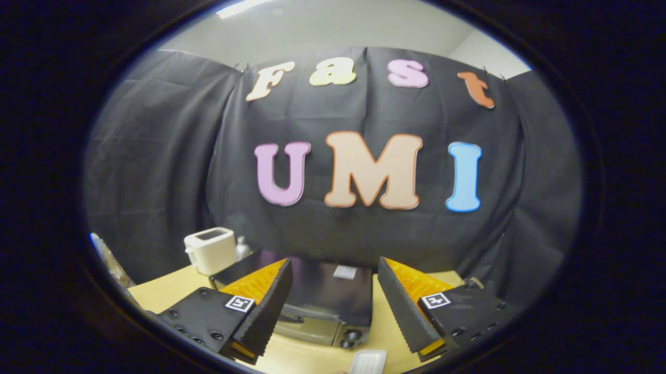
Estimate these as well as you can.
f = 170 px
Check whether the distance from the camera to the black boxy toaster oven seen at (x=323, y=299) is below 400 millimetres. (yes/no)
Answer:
Yes
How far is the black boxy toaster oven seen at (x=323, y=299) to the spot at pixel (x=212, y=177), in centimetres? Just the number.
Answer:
90.0
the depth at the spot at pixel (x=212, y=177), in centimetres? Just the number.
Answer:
76.5
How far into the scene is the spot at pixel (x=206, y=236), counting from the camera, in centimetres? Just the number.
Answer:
52.0
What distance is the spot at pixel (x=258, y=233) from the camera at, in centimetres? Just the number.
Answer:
78.0
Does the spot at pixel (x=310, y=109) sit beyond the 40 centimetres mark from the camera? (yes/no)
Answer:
Yes
